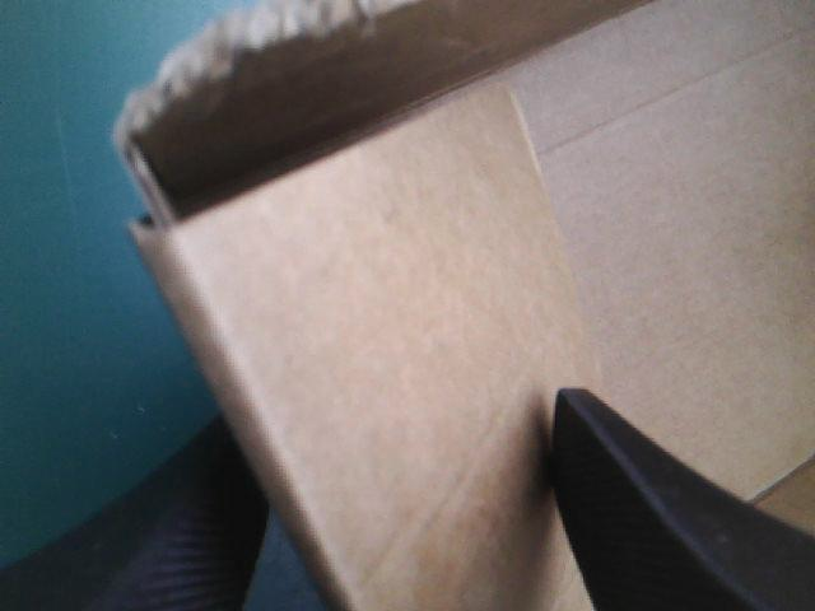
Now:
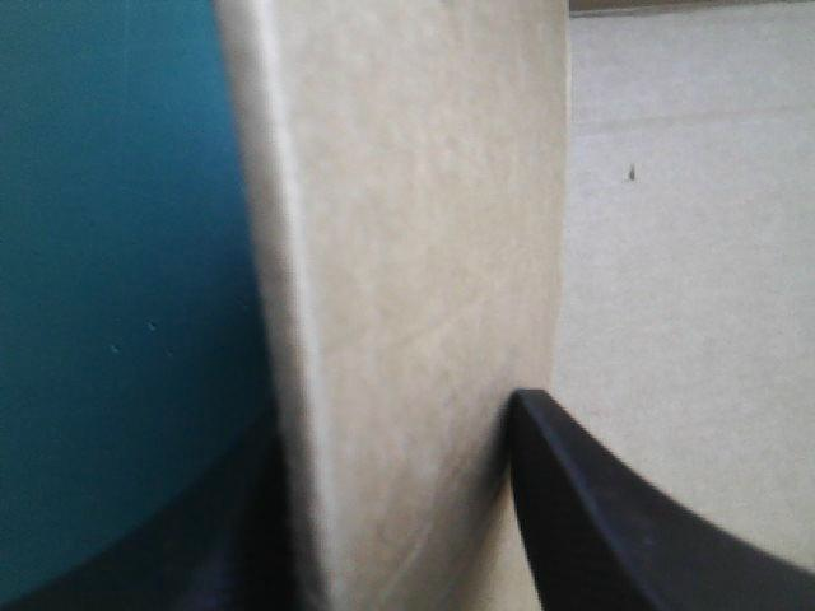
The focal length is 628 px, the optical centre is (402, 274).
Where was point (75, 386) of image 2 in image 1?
[86, 476]
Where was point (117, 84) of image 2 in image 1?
[70, 220]
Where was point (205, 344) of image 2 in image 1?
[189, 411]
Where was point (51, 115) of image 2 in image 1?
[21, 257]
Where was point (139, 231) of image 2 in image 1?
[113, 332]
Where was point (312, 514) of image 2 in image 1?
moved
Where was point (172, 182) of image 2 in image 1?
[132, 286]
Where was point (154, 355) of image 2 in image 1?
[148, 432]
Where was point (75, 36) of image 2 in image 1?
[28, 191]
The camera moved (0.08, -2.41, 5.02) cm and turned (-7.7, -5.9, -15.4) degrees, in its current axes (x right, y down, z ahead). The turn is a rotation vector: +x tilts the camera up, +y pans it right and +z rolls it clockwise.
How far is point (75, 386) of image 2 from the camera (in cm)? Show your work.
In image 1: (86, 476)
Lens distortion: small
Without the rotation = (86, 476) rotated by (7.7, 5.9, 15.4) degrees = (141, 305)
Parallax in y = 305 − 386 = -81 px
Pixels from centre = 305 − 274 = 31 px
Depth = (focal length × move down − pixels from centre × move ahead) ÷ parallax = (628 × (-2.41) − 31 × 5.02) ÷ (-81) = (-1513.48 − 155.62) ÷ (-81) = -1669.1 ÷ (-81) = 20.6 cm
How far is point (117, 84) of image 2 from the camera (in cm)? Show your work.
In image 1: (70, 220)
Lens distortion: small
Without the rotation = (70, 220) rotated by (7.7, 5.9, 15.4) degrees = (176, 62)
Parallax in x = 176 − 117 = 59 px
Pixels from centre = 176 − 402 = -226 px
Depth = (focal length × move right − pixels from centre × move ahead) ÷ parallax = (628 × 0.08 − (-226) × 5.02) ÷ 59 = (50.24 − (-1134.52)) ÷ 59 = 1184.76 ÷ 59 = 20.1 cm
